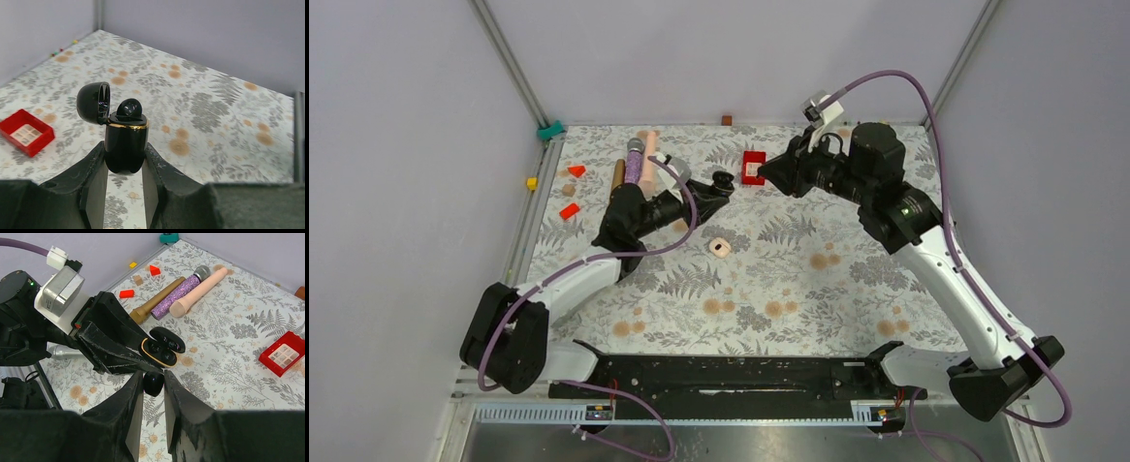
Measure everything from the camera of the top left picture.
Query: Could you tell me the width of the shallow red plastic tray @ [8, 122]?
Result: roughly 7.3 cm
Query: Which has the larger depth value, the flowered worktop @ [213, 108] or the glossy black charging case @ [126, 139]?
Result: the flowered worktop
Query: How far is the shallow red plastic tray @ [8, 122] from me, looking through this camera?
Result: roughly 43.8 cm
